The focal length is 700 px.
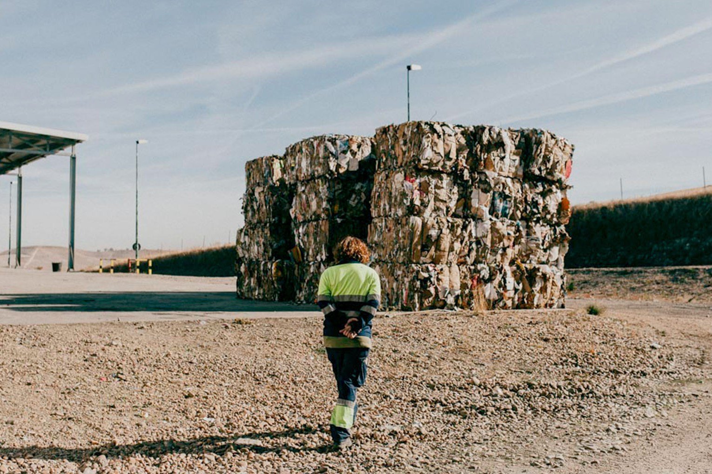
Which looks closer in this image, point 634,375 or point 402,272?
point 634,375

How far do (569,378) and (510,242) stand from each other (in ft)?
22.8

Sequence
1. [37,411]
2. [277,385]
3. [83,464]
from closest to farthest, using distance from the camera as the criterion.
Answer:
[83,464]
[37,411]
[277,385]

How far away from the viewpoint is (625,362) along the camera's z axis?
1034cm

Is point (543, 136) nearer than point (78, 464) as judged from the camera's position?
No

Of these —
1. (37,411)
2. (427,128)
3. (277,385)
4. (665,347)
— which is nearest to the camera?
(37,411)

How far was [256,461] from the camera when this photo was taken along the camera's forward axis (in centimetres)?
590

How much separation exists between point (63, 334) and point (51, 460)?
552cm

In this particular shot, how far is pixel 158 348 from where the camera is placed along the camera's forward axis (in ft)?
34.0

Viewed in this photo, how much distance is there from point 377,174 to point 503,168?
9.39ft

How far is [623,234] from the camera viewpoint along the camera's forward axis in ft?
140

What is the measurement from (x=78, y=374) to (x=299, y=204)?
928 centimetres

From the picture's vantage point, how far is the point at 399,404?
25.8ft

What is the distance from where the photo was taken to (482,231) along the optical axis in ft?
50.9

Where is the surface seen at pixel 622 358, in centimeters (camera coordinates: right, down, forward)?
(403, 183, 1064)

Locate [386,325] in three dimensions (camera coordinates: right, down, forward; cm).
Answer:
(54, 158, 1257)

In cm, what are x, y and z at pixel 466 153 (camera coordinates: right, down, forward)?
(242, -183, 1534)

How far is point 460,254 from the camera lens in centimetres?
1529

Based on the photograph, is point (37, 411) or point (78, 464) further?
point (37, 411)

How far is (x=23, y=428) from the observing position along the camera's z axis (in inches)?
262

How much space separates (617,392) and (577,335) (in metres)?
3.49

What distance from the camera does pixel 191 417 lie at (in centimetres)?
725

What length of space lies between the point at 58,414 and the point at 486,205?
1056 centimetres
